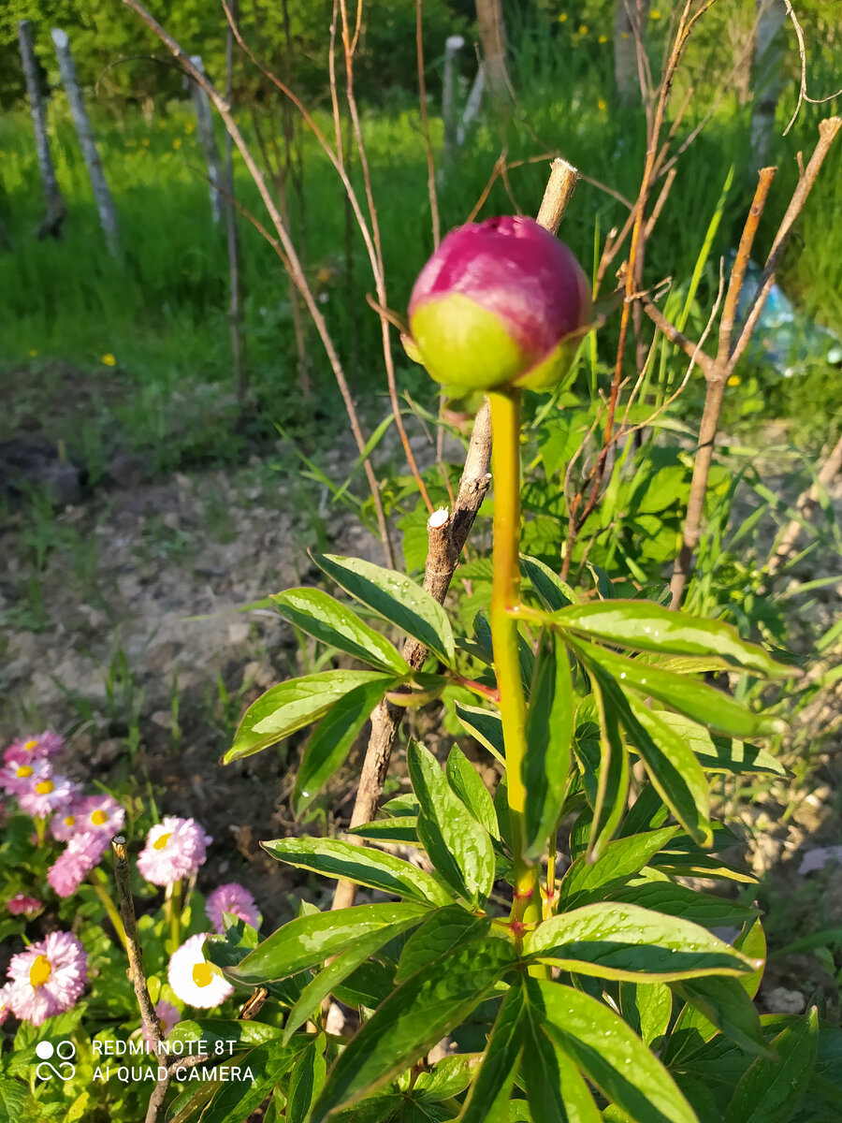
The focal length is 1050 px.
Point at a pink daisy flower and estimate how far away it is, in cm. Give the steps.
Location: (47, 977)
Edges: (19, 1017), (75, 938)
Size in pixels = sqrt((75 - 19)^2 + (1017 - 938)^2) = 97 px
True size: about 4.2 cm
Distance = focal length * true size / size in pixels = 1050 * 4.2 / 97 = 45.5 cm
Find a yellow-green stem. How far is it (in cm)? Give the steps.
Location: (506, 633)
Edges: (501, 394), (520, 920)
Size in pixels = sqrt((520 - 501)^2 + (920 - 394)^2) = 526 px
True size: about 12.9 cm
Distance = focal length * true size / size in pixels = 1050 * 12.9 / 526 = 25.8 cm
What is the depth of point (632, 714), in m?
0.25
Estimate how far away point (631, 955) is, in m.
0.26
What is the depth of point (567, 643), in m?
0.26
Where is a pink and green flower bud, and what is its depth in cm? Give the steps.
Location: (499, 307)
Edges: (409, 354), (577, 264)
Size in pixels = sqrt((577 - 409)^2 + (354 - 264)^2) = 191 px
True size: about 4.1 cm
Distance = focal length * true size / size in pixels = 1050 * 4.1 / 191 = 22.5 cm
